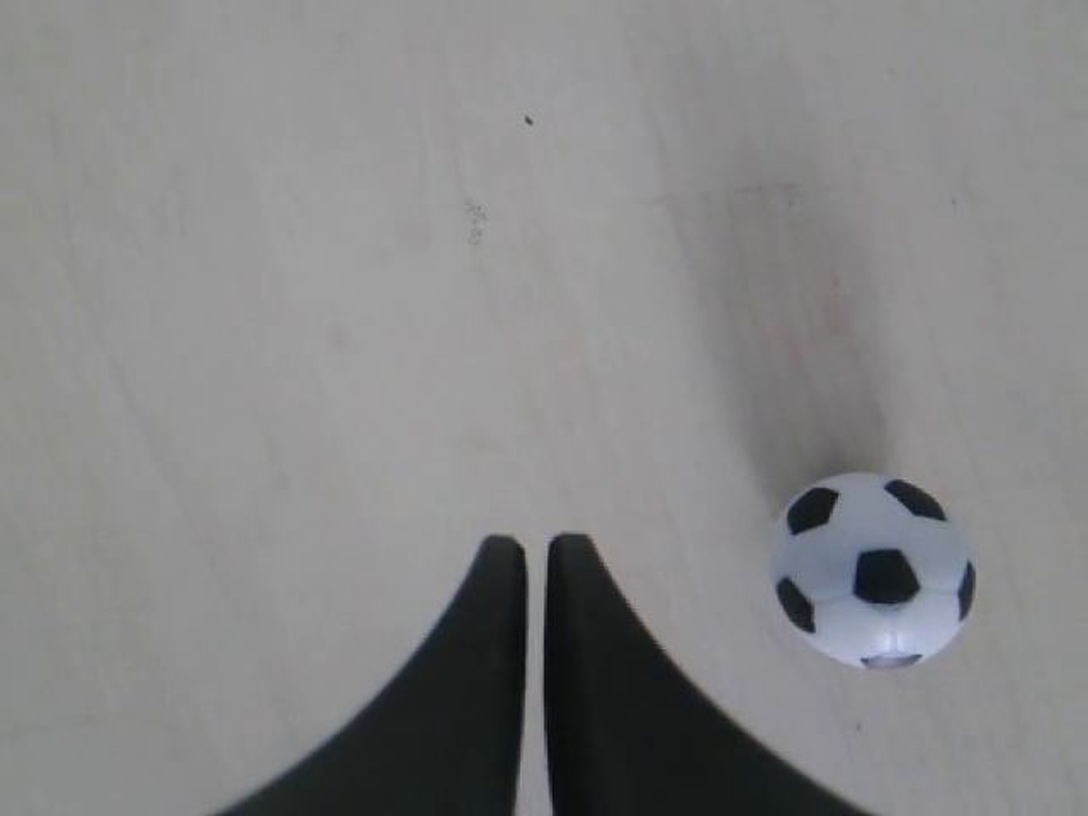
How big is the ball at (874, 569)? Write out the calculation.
Real span ≈ 3.4 cm
Opposite edges: (874, 473), (874, 668)
Apparent span = 668 − 473 = 195 px
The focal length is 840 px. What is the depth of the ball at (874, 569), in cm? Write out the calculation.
Depth = focal length × real span / apparent span = 840 × 3.4 / 195 = 14.6 cm
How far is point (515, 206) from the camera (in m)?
0.178
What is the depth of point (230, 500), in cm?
19.2
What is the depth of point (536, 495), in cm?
18.3
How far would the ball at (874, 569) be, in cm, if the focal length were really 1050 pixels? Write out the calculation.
Depth = focal length × real span / apparent span = 1050 × 3.4 / 195 = 18.3 cm
